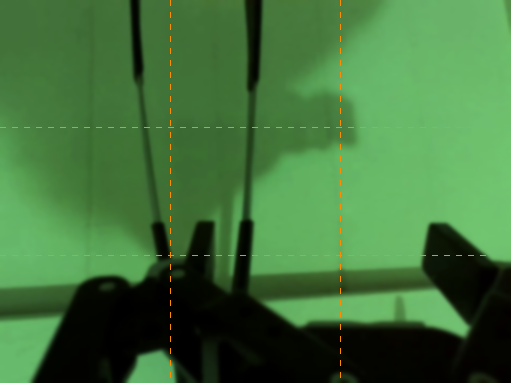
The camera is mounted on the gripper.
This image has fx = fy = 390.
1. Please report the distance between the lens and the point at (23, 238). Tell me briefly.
23.9 cm or so.
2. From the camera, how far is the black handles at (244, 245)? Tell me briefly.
About 24.7 cm.
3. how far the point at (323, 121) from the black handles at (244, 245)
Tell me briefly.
I'd say 11.2 cm.
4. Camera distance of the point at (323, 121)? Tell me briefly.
It's 29.1 cm away.
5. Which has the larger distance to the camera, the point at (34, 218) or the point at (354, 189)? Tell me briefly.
The farther one is the point at (354, 189).
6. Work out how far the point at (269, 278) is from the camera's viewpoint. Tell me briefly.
The depth is 26.5 cm.
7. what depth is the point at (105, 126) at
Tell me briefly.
About 26.0 cm from the camera.
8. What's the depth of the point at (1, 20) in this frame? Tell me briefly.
The camera is 25.8 cm from the point at (1, 20).
